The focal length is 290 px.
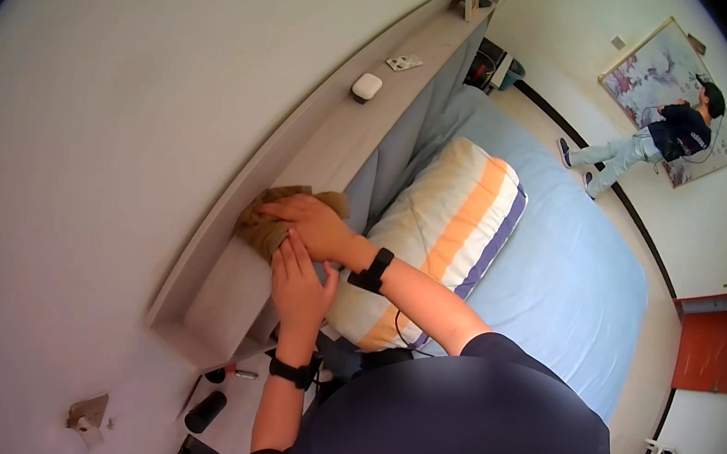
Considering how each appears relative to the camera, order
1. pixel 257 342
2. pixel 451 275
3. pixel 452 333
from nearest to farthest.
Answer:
pixel 452 333 → pixel 257 342 → pixel 451 275

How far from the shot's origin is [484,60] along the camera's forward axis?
1244 mm

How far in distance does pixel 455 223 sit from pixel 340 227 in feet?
1.657

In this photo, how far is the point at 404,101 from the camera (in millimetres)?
546

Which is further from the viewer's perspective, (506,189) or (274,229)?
(506,189)

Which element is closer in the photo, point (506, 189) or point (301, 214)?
point (301, 214)

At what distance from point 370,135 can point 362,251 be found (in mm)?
224

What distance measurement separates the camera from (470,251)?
0.840 meters

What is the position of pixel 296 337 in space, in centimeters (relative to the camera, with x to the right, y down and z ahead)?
(-9.4, 15.4, 36.9)

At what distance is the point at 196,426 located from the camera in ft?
1.720

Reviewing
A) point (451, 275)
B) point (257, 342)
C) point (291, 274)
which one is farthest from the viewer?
point (451, 275)

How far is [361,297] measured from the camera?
714mm

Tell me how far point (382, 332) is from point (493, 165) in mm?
649

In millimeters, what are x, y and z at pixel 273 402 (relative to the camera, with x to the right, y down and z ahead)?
(-130, 251, 339)

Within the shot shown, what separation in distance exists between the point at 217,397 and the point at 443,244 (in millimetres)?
862

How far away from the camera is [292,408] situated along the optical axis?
1.109ft

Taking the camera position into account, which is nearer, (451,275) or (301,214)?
(301,214)

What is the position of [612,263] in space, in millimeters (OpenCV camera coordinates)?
(1467, 144, 1180)

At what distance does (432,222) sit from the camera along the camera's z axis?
82.7 cm

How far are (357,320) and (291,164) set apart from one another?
1.420ft

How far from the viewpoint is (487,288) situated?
0.965 m

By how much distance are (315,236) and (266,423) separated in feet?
0.953

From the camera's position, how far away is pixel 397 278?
40.3 cm
